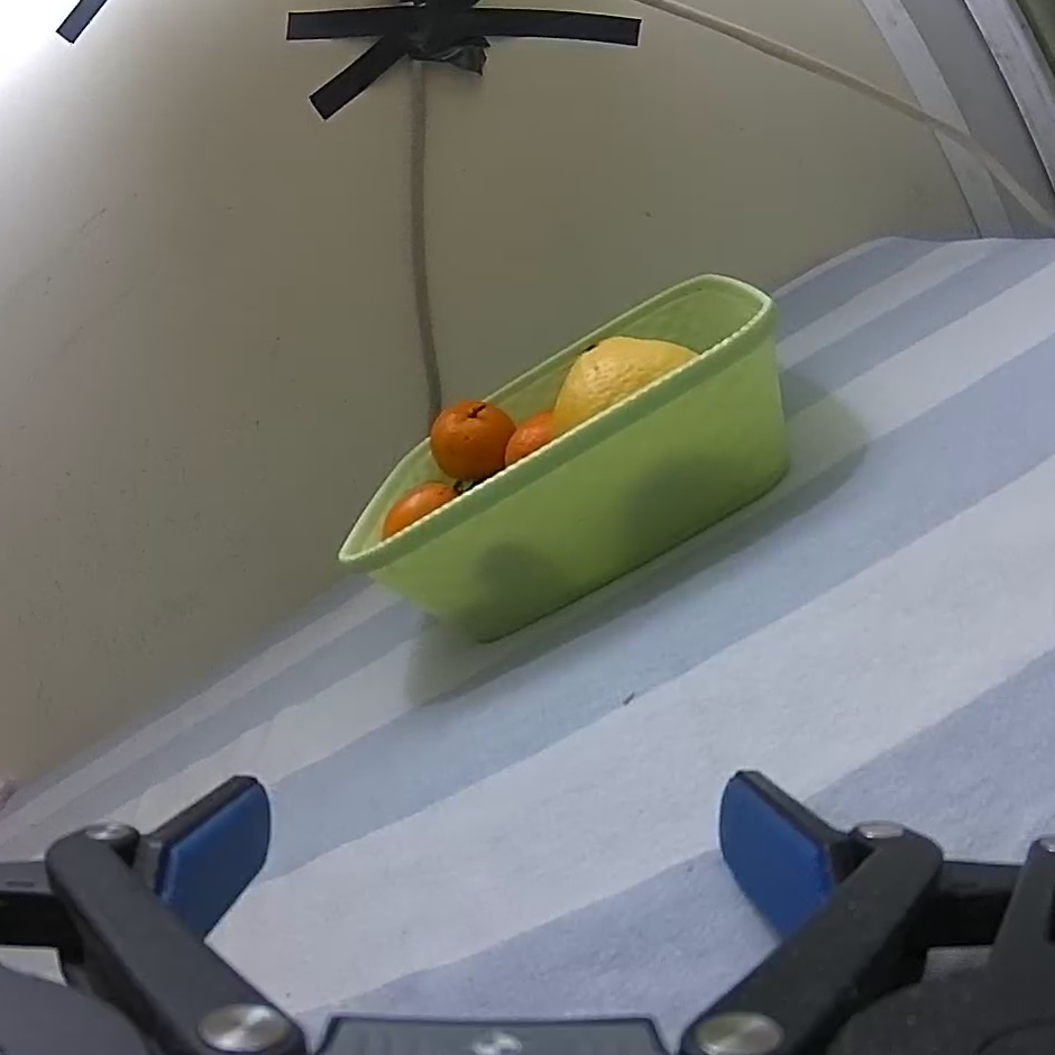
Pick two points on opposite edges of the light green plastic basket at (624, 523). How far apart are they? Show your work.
True size ~ 14.9 cm
Edges: (385, 583), (776, 355)
Size in the image = sqrt((776 - 385)**2 + (583 - 355)**2) = 453 px
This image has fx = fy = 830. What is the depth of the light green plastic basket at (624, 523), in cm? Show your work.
Distance from the camera = focal length * true size / size in the image = 830 * 14.9 / 453 = 27.3 cm
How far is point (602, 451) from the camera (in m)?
0.247
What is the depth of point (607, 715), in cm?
21.6
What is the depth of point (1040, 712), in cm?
12.8
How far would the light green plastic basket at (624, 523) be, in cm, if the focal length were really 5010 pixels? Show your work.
Distance from the camera = focal length * true size / size in the image = 5010 * 14.9 / 453 = 164.8 cm
